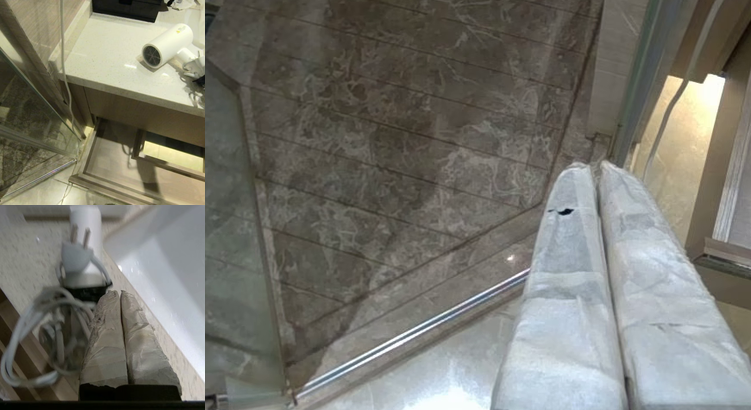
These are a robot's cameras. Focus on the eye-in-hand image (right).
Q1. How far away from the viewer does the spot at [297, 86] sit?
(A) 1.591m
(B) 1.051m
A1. B

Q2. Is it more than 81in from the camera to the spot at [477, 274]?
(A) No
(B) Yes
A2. A

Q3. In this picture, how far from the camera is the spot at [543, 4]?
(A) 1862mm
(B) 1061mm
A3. B

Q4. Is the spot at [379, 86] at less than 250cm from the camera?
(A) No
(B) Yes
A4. B

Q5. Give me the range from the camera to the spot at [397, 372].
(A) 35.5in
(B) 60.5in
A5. A

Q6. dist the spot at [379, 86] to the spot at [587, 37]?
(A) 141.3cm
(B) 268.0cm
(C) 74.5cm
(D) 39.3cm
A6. D

